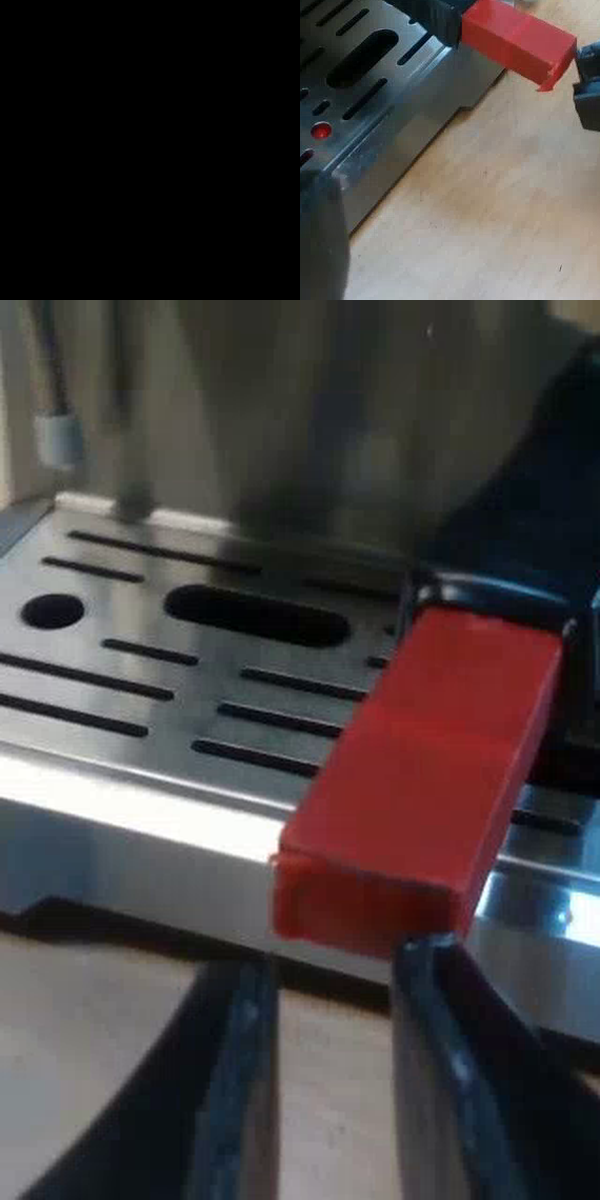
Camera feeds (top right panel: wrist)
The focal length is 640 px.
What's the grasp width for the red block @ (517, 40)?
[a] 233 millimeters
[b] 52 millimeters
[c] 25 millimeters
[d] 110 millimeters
c
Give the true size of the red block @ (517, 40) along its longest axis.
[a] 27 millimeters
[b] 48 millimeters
b
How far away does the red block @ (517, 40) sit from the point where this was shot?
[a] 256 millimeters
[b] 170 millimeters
a
